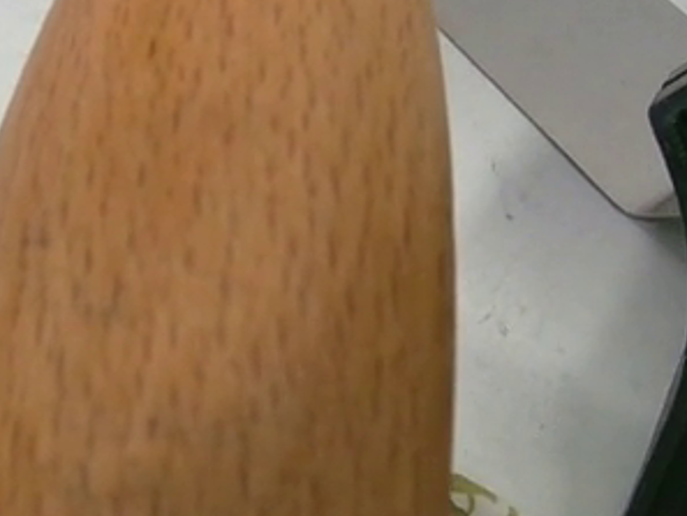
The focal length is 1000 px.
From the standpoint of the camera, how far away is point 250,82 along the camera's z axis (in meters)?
0.072

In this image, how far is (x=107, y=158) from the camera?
6.7 centimetres

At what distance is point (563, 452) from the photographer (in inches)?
9.78

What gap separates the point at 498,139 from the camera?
11.87 inches

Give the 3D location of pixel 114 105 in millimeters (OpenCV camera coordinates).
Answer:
(-16, -11, 70)

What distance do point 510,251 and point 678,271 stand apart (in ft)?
0.152

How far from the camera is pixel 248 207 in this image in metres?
0.066

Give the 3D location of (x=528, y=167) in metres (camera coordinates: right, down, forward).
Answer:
(0.053, -0.026, 0.297)

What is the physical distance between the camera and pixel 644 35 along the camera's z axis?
0.330 meters

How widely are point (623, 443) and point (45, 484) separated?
21.7 cm

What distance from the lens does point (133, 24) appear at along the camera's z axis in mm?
75

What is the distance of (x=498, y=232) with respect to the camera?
0.283 metres

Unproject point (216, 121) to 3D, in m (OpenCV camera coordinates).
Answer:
(-0.009, -0.009, 0.069)

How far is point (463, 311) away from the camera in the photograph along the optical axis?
268 millimetres

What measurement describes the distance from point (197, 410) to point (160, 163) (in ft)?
0.059
